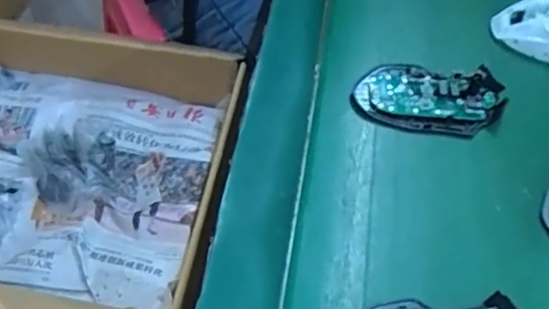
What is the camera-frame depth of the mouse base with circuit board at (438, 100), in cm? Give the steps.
Edge pixels: (350, 97), (507, 101)
True size across the line of sight ≈ 12.9 cm
Size in pixels = √((507 − 350)² + (101 − 97)²) = 157 px
Focal length ≈ 560 px
Depth = focal length × true size ÷ size in pixels = 560 × 12.9 ÷ 157 = 46.0 cm
